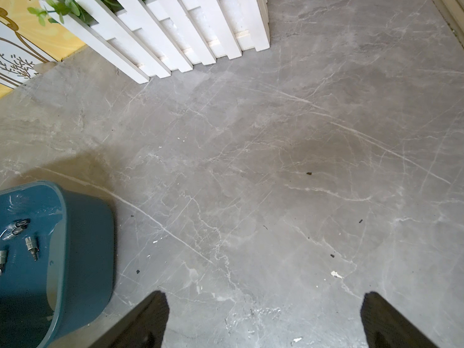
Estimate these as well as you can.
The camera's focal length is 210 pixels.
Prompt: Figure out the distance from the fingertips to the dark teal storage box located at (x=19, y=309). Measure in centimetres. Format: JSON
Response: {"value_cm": 40.3}

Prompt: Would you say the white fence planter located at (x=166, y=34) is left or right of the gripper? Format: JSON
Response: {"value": "left"}

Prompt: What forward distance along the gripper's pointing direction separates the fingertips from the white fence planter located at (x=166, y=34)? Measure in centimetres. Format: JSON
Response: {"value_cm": 22.4}

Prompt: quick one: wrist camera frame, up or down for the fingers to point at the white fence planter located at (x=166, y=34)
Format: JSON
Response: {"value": "up"}

